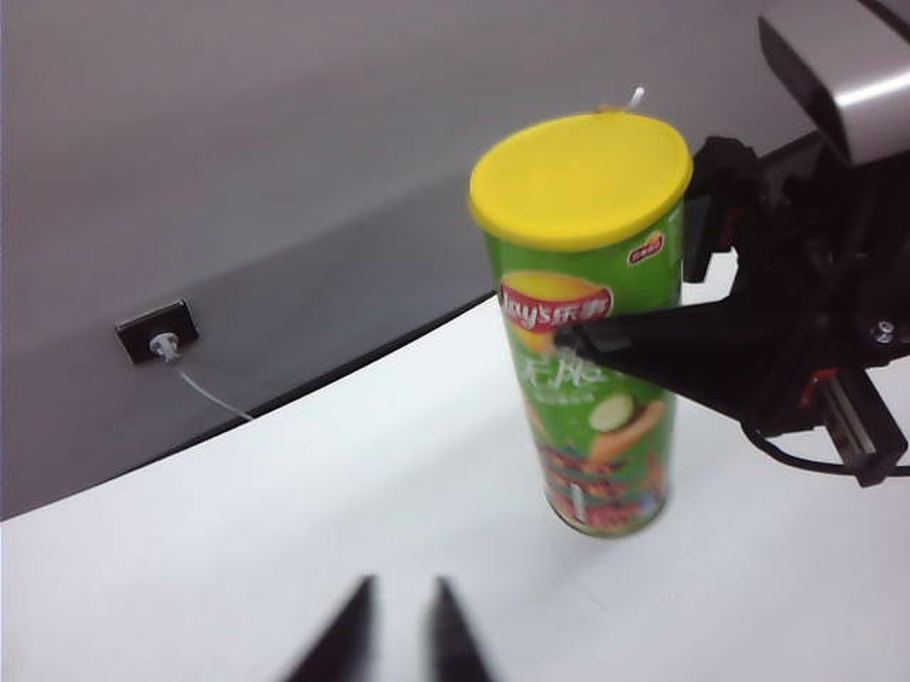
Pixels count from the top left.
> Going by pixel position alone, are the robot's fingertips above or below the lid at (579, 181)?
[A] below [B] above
A
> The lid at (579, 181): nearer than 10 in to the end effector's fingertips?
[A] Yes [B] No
A
